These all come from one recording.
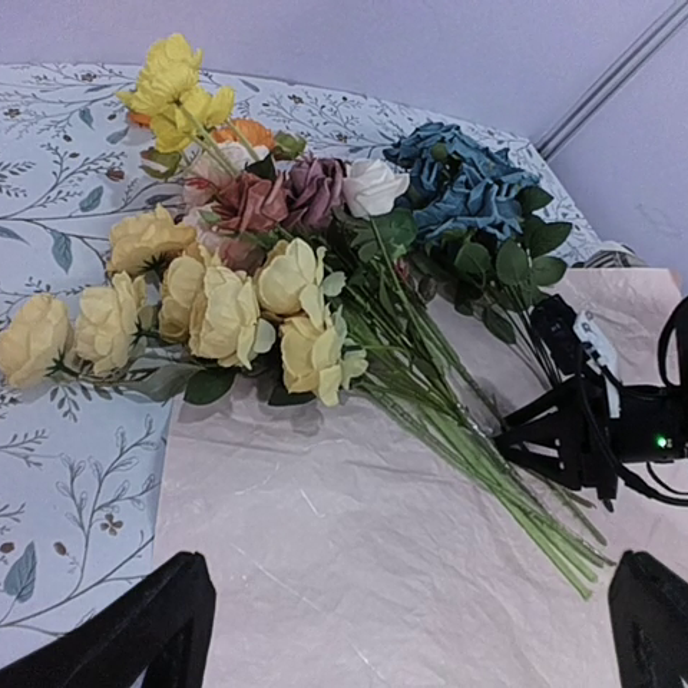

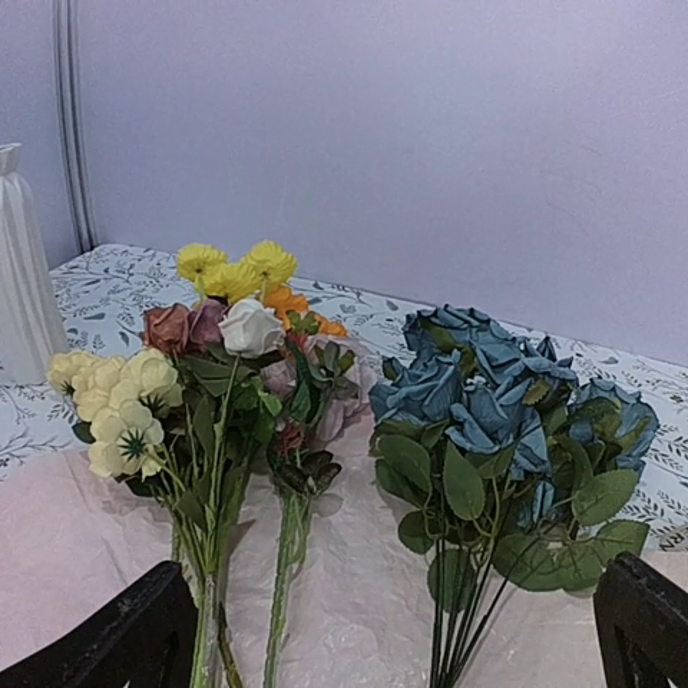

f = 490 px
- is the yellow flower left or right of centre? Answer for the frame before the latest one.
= left
